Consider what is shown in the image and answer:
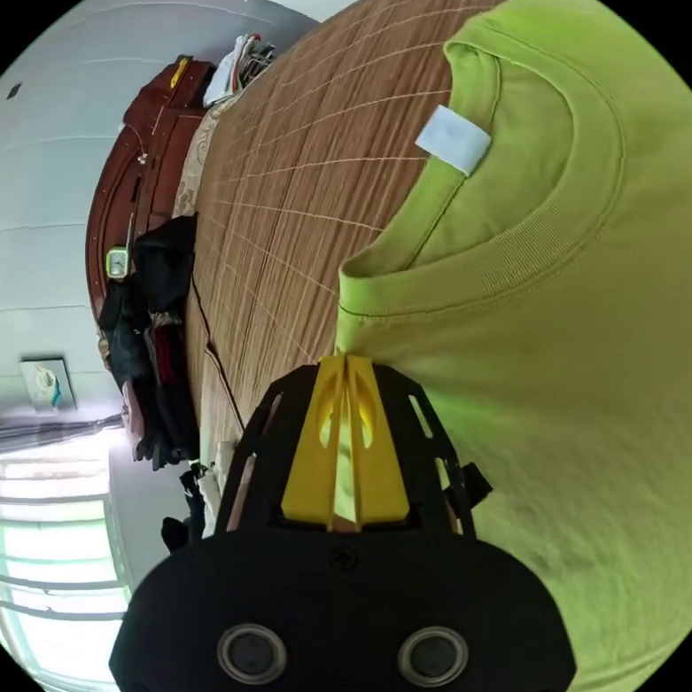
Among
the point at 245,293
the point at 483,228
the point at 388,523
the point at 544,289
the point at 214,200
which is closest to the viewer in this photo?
the point at 388,523

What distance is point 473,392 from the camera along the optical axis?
0.389ft

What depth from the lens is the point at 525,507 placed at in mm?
92

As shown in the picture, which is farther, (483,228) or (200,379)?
(200,379)

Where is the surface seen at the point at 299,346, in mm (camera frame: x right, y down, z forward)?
(-46, 0, 244)

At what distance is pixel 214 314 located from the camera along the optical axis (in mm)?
512

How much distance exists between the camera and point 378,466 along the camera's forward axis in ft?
0.230

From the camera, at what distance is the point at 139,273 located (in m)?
0.941

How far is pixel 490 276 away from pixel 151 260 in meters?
1.300

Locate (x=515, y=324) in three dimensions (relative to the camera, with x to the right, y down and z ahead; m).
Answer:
(0.078, -0.011, 0.100)

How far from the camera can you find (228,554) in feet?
0.133

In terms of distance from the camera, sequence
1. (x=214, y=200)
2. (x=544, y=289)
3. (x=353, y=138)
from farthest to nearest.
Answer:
(x=214, y=200), (x=353, y=138), (x=544, y=289)

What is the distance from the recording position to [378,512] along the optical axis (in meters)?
0.057

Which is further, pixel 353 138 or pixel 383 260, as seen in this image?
pixel 353 138

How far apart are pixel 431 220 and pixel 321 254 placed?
0.367ft

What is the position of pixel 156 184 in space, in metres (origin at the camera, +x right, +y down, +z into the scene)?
(-1.040, -0.917, 0.983)

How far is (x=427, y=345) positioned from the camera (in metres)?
0.136

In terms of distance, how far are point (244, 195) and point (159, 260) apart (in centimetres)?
80.0

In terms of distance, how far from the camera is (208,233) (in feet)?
2.148

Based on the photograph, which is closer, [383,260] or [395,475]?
[395,475]

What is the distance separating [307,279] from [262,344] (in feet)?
0.392

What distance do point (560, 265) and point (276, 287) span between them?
26.8cm

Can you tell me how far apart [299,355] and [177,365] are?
97.4 cm
